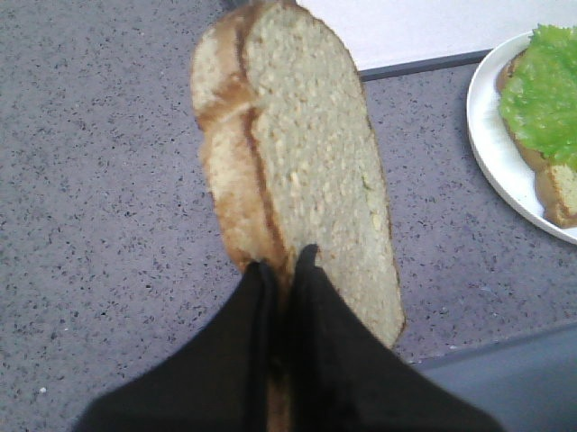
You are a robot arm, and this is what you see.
Of the two, the spot at pixel 277,364 and the spot at pixel 447,332, the one nearest the camera is the spot at pixel 277,364.
The Euclidean distance from the spot at pixel 7,150 to the spot at pixel 88,176 measures 6.2 cm.
The camera sees the spot at pixel 88,176 at a depth of 29.9 cm.
In camera coordinates, the spot at pixel 483,233 has a depth of 28.6 cm.
The camera is separated from the spot at pixel 7,150 by 30.7 cm.
Relative to the camera, the spot at pixel 96,76 sits at a depth of 33.7 cm.
Measured from the camera, the spot at pixel 473,176 is 30.3 cm away.
